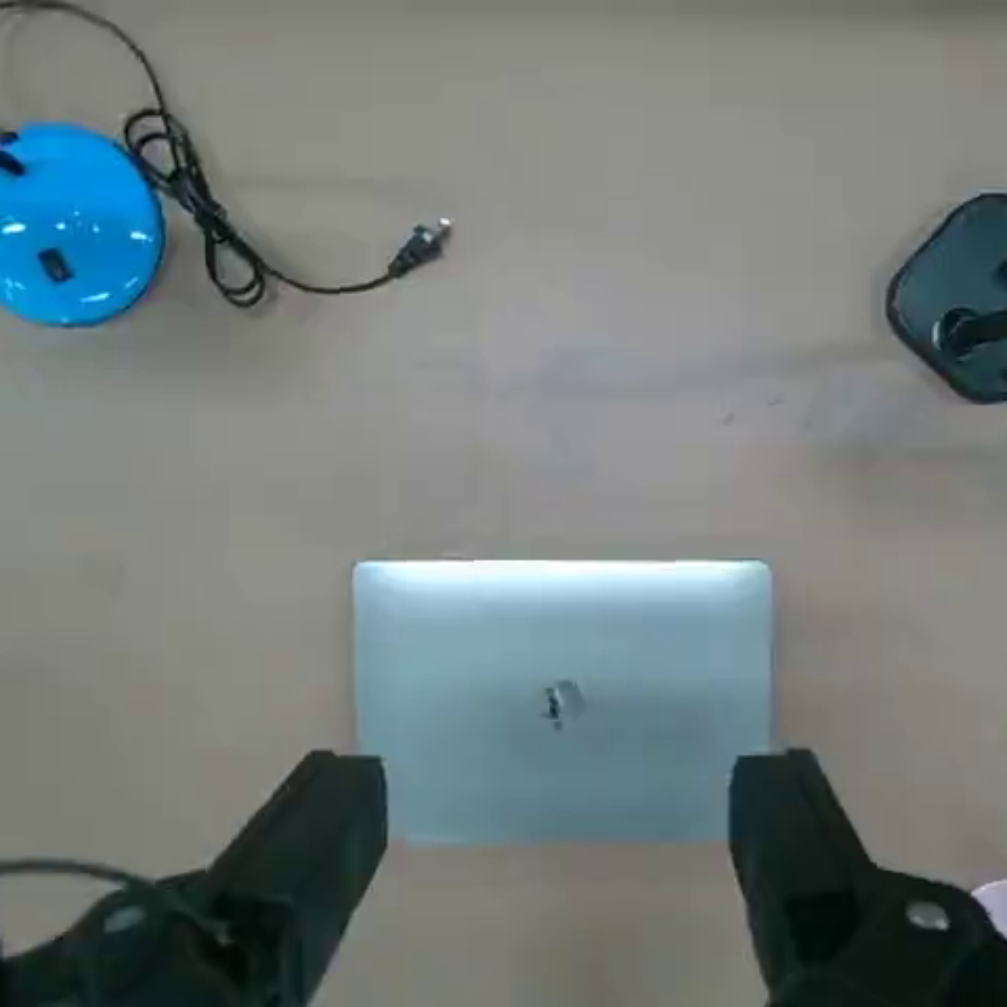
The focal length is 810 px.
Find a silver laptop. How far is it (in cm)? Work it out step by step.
Pixel: (546, 701)
Edges: (357, 701), (770, 701)
Span in pixels = 770 - 357 = 413 px
Real span ~ 30.5 cm
Distance from the camera = focal length * real span / span in pixels = 810 * 30.5 / 413 = 59.8 cm
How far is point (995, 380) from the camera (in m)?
0.576
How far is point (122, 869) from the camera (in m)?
0.612
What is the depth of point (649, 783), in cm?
60.2
